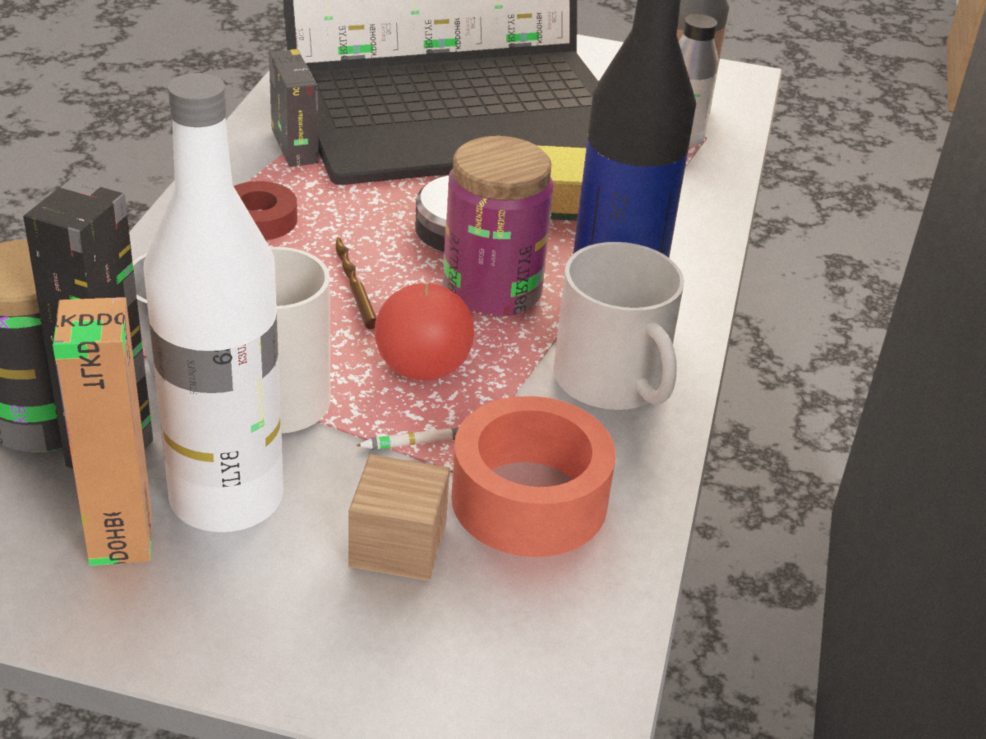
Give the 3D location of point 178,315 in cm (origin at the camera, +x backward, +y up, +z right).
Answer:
(-79.6, 3.1, -18.1)

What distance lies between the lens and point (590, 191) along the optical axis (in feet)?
3.42

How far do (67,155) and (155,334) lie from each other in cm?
175.6

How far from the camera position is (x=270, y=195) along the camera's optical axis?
1192mm

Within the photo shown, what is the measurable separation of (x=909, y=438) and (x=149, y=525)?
0.75 meters

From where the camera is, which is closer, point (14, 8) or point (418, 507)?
point (418, 507)

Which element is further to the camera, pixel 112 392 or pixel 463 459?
pixel 463 459

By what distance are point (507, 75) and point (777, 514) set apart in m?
0.76

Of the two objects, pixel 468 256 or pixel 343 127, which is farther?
pixel 343 127

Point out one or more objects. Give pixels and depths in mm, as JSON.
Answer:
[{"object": "bottle", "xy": [214, 328], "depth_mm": 800}]

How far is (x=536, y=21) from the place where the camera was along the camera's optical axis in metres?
1.44

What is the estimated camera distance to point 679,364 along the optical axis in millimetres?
1075

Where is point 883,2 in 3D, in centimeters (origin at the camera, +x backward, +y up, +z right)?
(-322.3, 85.4, 90.9)

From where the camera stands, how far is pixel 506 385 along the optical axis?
3.404 feet

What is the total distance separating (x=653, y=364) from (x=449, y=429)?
15.7 centimetres

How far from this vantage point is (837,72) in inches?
114.83

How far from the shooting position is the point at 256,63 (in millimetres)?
2773

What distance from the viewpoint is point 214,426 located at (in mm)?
846
